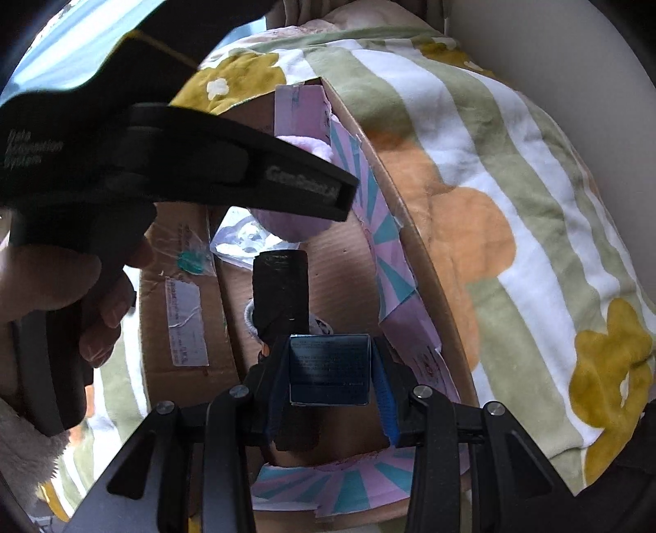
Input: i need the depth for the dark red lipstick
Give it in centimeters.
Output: not in view
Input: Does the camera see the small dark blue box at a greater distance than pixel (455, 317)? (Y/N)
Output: N
